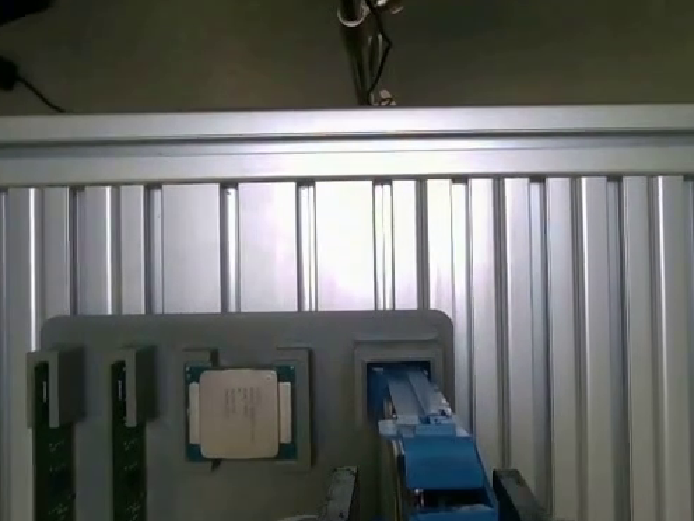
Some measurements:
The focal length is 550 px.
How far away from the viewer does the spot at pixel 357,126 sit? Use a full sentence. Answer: In this image, the depth of the spot at pixel 357,126 is roughly 28.4 centimeters.
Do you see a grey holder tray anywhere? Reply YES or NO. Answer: YES
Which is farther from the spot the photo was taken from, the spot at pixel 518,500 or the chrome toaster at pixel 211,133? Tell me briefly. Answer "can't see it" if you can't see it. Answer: can't see it
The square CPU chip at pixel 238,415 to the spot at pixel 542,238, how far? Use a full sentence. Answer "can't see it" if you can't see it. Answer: The estimated distance from the spot at pixel 542,238 to the square CPU chip at pixel 238,415 is 17.3 centimeters.
